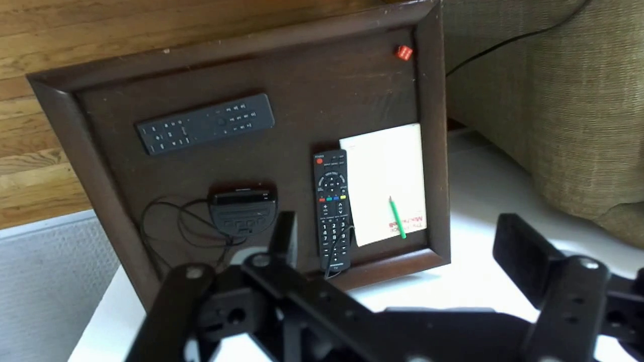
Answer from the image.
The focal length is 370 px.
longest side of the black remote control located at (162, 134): 17 cm
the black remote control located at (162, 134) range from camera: 48 cm
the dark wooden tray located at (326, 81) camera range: 51 cm
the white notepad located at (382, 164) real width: 12 cm
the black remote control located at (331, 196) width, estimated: 5 cm
